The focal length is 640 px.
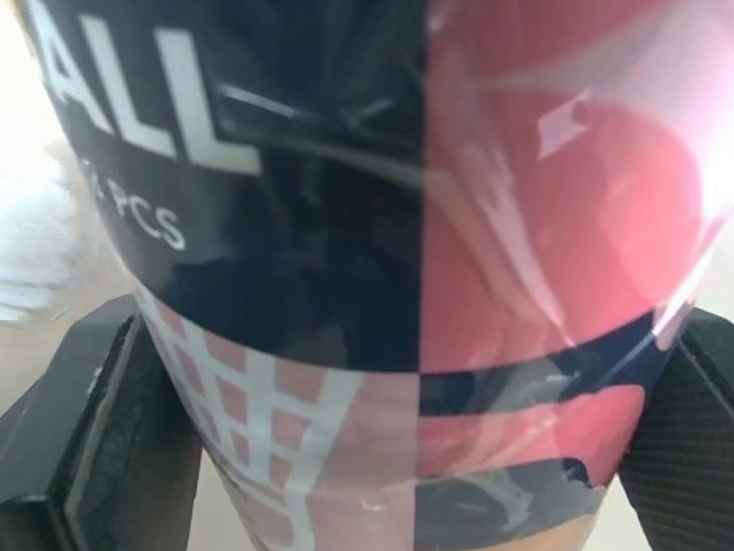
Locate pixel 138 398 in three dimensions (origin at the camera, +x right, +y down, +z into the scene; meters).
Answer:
(-0.024, 0.013, 0.065)

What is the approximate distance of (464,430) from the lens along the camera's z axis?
0.187 ft

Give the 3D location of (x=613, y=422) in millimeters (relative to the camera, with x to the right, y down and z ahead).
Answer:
(24, 14, 65)

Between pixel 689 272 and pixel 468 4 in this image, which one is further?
pixel 689 272

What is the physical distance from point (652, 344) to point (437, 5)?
39 mm

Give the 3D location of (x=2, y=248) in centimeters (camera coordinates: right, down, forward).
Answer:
(-10.6, -0.8, 17.9)

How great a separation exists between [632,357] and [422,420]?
20 millimetres

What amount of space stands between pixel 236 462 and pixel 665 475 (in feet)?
0.158

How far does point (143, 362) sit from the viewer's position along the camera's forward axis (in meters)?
0.068

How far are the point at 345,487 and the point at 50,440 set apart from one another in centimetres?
2.7

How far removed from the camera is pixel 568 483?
0.220 ft

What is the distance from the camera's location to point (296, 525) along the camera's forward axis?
68mm

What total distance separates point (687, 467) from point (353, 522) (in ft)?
0.120

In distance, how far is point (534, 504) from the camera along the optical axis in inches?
2.60

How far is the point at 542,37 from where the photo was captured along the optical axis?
0.125 feet

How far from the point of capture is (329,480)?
6.1 cm

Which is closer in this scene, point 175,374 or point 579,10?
point 579,10

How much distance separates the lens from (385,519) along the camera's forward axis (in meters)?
0.064

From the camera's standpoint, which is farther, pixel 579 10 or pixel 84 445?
pixel 84 445

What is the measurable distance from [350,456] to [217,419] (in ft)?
0.045

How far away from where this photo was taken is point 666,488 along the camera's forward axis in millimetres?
75
